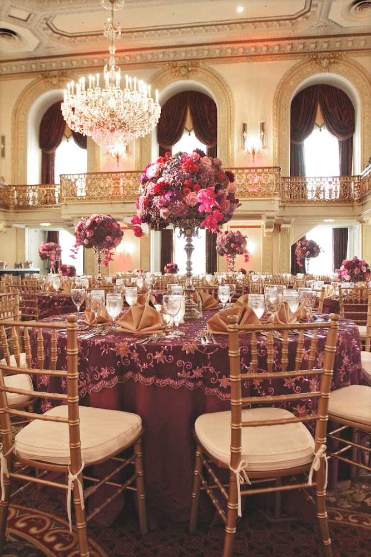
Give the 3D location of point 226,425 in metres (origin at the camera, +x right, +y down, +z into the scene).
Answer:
(0.17, 0.60, 1.68)

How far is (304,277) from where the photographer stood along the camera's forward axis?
7.99 m

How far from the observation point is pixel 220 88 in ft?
42.2

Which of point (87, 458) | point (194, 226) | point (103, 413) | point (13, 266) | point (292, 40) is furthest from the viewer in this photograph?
point (13, 266)

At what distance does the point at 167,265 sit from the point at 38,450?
27.5ft

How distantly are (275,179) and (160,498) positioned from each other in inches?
431

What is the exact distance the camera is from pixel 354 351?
225 centimetres

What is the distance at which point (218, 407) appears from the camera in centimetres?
190

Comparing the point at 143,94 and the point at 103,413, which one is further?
the point at 143,94

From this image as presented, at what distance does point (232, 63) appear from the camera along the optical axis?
12742 millimetres

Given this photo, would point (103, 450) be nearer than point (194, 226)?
Yes

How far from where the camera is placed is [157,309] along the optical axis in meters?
2.35

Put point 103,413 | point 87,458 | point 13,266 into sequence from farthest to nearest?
point 13,266 > point 103,413 > point 87,458

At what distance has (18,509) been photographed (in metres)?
2.04

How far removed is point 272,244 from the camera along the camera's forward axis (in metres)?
12.9

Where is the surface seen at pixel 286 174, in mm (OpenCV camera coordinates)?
(3171, -3267, 12766)

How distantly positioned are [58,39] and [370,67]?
9500 millimetres

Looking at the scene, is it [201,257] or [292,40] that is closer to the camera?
[292,40]

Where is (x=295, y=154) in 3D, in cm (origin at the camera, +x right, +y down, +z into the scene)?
(376, -425, 1393)

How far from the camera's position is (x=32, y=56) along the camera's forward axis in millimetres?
13430

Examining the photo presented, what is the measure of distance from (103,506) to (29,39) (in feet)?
46.8

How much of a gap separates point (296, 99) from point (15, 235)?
1089cm

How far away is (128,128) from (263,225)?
236 inches
